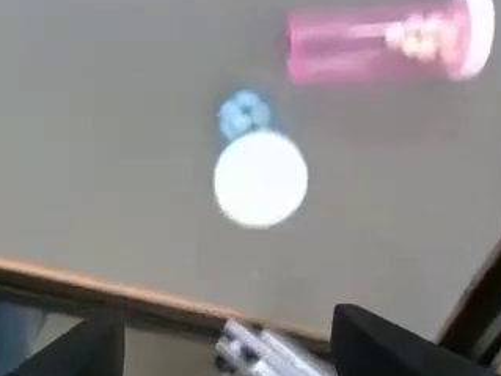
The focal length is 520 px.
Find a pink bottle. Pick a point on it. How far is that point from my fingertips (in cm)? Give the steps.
Where the fingertips would meet: at (240, 333), depth ≈ 10.9 cm
Pink bottle: at (420, 41), depth ≈ 16.6 cm
Ahead = object depth - fingertip depth = 16.6 - 10.9 = 5.7 cm
Right of the fingertips ≈ 6.4 cm
Down from the fingertips ≈ -8.5 cm
Distance = √(ahead² + right² + down²) = √(5.7² + 6.4² + (-8.5)²) = 12.1 cm
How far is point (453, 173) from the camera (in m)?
0.20
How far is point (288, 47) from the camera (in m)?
0.17
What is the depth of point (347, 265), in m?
0.22
